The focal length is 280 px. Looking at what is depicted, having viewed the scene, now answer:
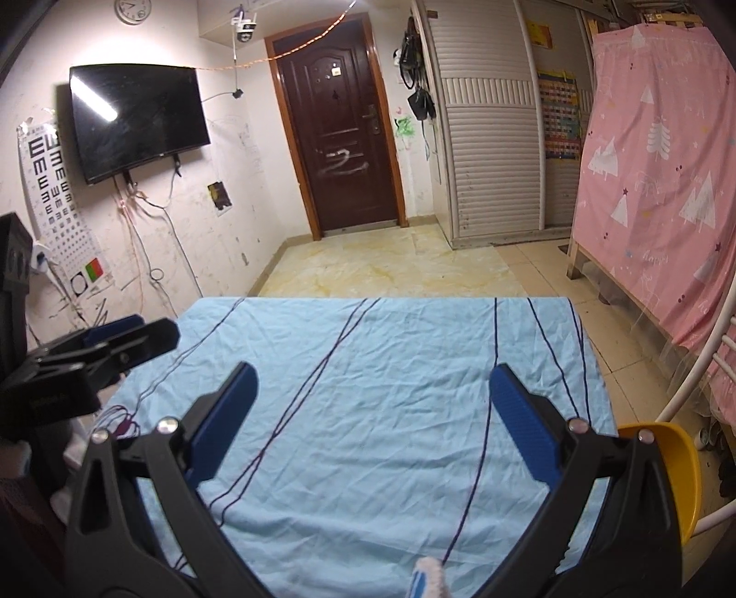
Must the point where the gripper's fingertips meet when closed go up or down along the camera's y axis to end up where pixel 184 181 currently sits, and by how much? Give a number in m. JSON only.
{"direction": "up", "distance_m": 0.647}

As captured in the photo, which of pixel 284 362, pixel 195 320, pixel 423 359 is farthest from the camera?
pixel 195 320

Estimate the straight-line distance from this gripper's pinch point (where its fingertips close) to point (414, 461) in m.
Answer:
0.107

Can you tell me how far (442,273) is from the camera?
1.797 m

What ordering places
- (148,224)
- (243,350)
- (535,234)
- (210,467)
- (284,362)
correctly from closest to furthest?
1. (210,467)
2. (284,362)
3. (243,350)
4. (148,224)
5. (535,234)

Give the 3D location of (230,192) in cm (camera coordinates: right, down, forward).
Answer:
(-101.3, -69.1, 174.9)

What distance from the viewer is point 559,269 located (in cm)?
158.3

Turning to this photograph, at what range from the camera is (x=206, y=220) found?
4.847 ft

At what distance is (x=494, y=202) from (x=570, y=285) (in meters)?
0.796

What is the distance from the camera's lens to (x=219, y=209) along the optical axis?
5.305 ft

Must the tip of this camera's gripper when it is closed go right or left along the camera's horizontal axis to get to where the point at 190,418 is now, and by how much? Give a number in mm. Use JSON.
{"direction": "left", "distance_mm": 58}

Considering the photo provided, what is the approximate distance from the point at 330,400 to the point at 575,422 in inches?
8.42

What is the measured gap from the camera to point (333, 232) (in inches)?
105.55

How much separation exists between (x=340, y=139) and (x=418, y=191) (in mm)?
839

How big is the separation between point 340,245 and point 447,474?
2390 millimetres

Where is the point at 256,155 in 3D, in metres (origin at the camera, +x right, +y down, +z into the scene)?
(-1.032, -1.197, 2.161)

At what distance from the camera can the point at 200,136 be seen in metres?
1.269

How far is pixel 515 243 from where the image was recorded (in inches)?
77.00

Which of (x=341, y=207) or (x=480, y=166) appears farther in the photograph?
(x=341, y=207)

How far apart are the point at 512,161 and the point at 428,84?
30.21 inches

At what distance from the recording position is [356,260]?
7.175 feet

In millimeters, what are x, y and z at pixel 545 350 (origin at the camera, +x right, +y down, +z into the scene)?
(168, 59, 236)

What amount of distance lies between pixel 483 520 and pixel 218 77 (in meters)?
2.511

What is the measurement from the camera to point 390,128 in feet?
6.923

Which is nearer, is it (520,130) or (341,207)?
(520,130)

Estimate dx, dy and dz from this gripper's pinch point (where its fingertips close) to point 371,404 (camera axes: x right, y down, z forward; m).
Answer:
(-0.002, 0.062, 0.103)

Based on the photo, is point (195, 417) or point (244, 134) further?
point (244, 134)
